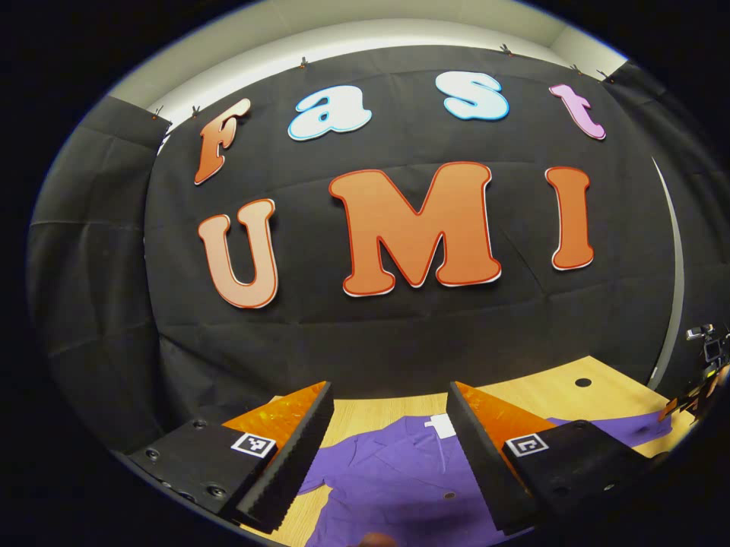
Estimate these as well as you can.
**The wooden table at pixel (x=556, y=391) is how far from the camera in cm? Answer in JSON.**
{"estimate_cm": 47.3}

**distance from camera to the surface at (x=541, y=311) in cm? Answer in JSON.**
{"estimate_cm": 50.9}

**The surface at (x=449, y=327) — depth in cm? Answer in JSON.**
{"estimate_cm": 58.8}

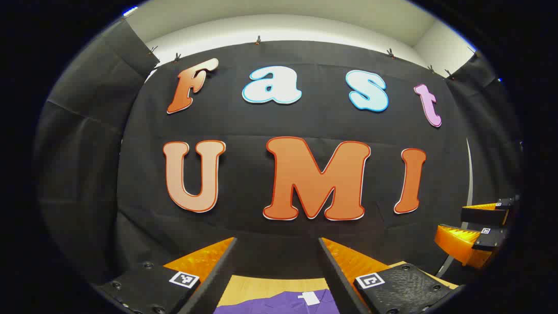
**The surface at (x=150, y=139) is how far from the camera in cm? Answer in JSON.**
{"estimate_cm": 62.0}

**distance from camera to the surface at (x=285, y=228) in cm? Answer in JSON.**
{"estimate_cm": 56.1}

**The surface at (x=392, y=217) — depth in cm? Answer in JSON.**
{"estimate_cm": 49.3}

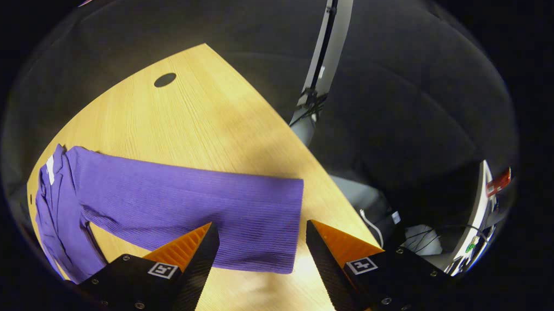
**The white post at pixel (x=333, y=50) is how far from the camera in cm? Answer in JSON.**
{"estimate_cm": 47.5}

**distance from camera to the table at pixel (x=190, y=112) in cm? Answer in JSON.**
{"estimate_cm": 24.0}

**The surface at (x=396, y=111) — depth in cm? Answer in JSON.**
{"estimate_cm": 45.8}

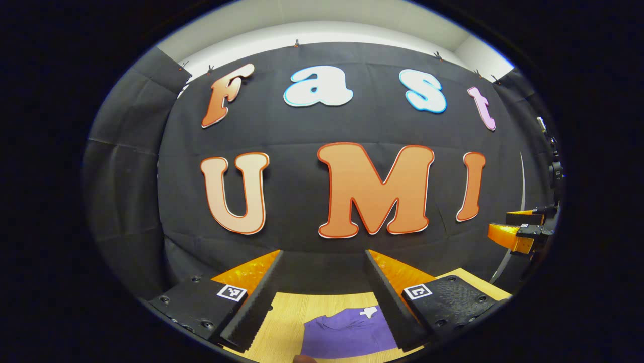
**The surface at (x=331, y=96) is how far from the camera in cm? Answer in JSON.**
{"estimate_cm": 35.4}

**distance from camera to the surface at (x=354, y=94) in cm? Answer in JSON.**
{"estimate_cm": 35.1}

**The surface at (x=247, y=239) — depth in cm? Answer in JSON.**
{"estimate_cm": 40.0}

